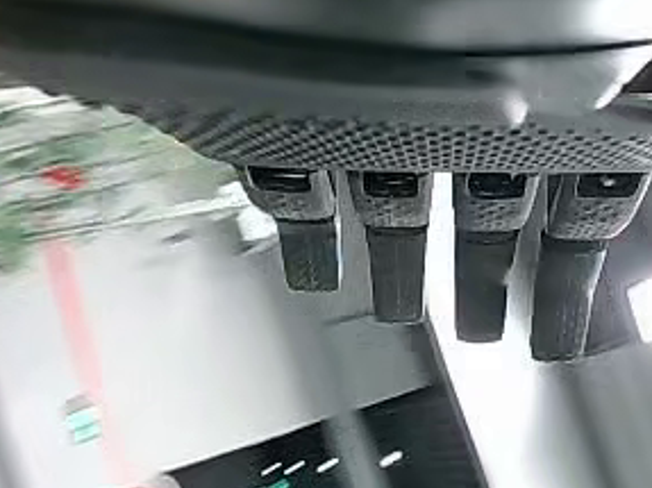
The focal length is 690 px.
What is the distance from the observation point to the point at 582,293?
0.159 meters

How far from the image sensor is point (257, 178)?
123mm

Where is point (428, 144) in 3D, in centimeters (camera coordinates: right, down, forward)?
(1.3, -1.2, 8.6)

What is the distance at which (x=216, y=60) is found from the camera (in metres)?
0.061

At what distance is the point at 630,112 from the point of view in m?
0.075

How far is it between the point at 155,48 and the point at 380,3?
18 mm

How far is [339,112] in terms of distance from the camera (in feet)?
0.217

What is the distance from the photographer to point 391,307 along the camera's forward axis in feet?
0.572

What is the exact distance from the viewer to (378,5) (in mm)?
54

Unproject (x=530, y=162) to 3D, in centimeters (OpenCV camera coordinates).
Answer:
(2.6, -1.1, 8.9)

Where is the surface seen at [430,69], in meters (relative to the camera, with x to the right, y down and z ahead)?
(0.009, -0.014, 0.059)

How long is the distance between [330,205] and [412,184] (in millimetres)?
19

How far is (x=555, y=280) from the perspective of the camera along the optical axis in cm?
15.9

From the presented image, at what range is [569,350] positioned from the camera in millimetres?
167

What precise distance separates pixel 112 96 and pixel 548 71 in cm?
3.7
